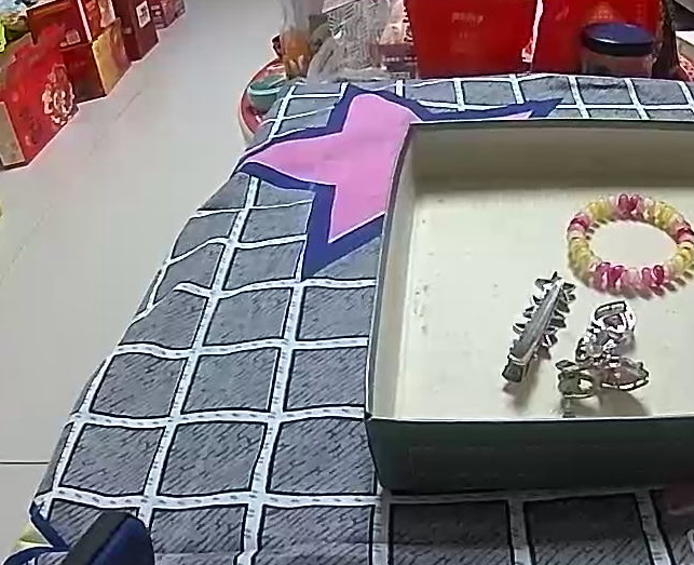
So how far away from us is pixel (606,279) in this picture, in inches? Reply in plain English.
Somewhere near 10.7 inches.
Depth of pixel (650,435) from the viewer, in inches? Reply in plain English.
7.1 inches.
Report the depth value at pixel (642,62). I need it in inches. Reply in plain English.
Roughly 28.2 inches.
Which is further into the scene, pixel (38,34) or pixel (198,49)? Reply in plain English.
Farther: pixel (198,49)
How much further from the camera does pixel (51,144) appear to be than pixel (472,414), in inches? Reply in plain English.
Something like 73.4 inches.
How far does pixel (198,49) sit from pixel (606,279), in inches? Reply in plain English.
Straight line: 107.3 inches.
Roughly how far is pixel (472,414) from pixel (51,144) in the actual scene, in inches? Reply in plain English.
That's roughly 87.1 inches.
